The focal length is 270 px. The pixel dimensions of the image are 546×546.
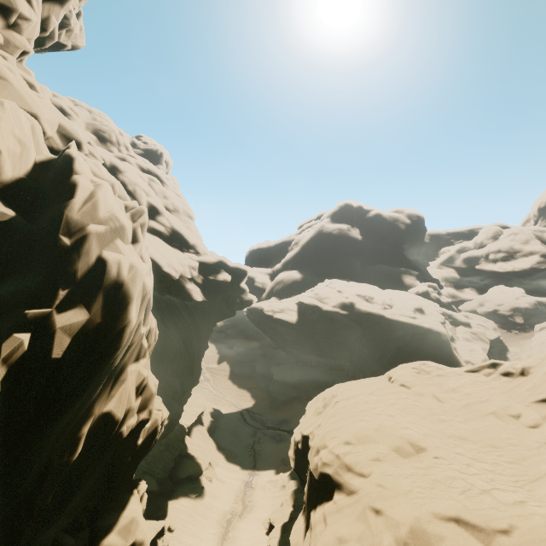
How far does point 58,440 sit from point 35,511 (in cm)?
168

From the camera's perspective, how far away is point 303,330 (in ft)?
149

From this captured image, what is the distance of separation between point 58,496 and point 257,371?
4967 cm

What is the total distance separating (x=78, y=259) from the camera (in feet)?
18.2

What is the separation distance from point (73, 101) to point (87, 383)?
51.6 meters

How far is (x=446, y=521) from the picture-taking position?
8875mm

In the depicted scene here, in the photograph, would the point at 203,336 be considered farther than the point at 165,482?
Yes

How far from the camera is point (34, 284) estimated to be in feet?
16.1

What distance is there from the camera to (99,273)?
6.06 metres

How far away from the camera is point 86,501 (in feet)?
30.1

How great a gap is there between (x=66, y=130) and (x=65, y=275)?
7.11 m

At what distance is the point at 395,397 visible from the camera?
15.9m

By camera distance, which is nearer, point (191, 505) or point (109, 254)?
point (109, 254)

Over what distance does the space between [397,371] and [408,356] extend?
981 inches

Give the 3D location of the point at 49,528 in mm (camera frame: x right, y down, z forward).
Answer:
(-6148, 7041, 7523)

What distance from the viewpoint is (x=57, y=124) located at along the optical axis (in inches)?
359

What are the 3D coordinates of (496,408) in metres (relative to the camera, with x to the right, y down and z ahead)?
(11.57, 7.01, 14.16)

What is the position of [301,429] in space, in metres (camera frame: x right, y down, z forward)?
(2.08, 11.40, 19.88)

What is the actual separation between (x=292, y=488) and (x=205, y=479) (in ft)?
26.0

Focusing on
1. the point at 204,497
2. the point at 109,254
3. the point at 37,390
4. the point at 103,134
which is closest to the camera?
the point at 37,390

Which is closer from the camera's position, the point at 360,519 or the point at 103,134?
the point at 360,519

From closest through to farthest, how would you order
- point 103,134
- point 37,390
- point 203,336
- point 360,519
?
point 37,390
point 360,519
point 203,336
point 103,134

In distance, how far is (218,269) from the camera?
33.2 metres
